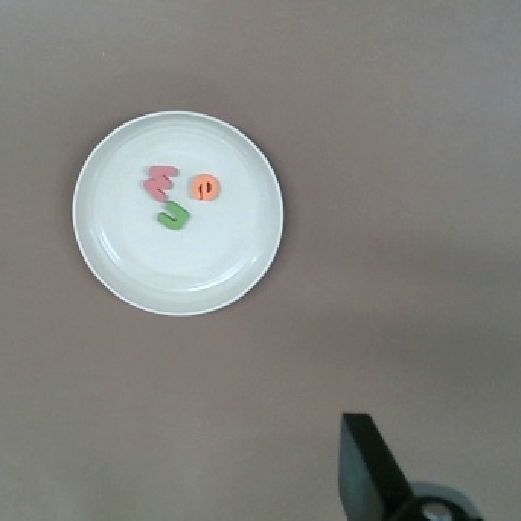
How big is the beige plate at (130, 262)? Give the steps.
Actual size: about 20.2 cm
Edges: (72, 214), (284, 214)
Size in pixels = 284 - 72 = 212 px
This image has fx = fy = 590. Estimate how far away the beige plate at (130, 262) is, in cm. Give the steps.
Distance = focal length * actual size / size in pixels = 590 * 20.2 / 212 = 56.2 cm
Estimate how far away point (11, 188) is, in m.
0.585
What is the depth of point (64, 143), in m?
0.573
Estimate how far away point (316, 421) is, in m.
0.625
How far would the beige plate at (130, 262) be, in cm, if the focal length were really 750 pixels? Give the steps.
Distance = focal length * actual size / size in pixels = 750 * 20.2 / 212 = 71.5 cm
